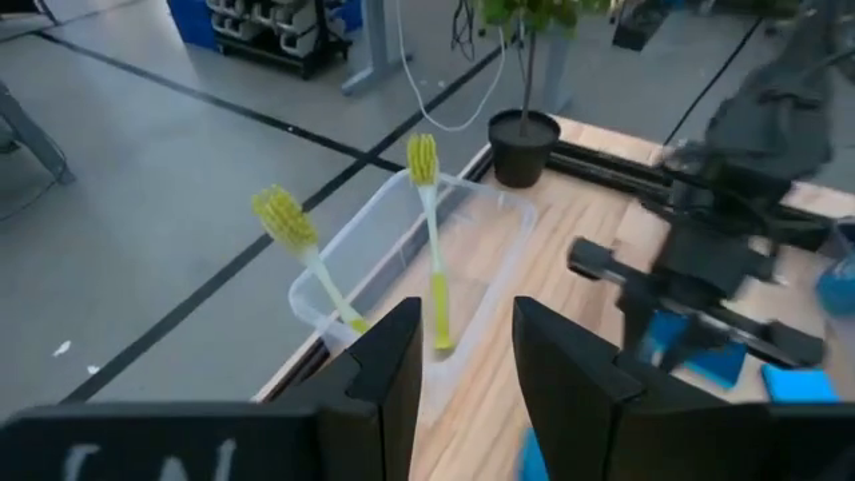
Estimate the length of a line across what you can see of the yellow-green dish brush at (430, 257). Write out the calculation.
True span: about 25.9 cm
Opposite edges: (420, 135), (439, 348)
Span in pixels = sqrt((439 - 420)^2 + (348 - 135)^2) = 214 px
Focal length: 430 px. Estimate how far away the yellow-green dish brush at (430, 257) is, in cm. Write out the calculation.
Distance = focal length * true span / span in pixels = 430 * 25.9 / 214 = 52.0 cm
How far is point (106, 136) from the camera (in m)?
2.550
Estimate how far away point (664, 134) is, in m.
2.443
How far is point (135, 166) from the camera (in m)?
2.332
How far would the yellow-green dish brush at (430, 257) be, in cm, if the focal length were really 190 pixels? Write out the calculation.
Distance = focal length * true span / span in pixels = 190 * 25.9 / 214 = 23.0 cm
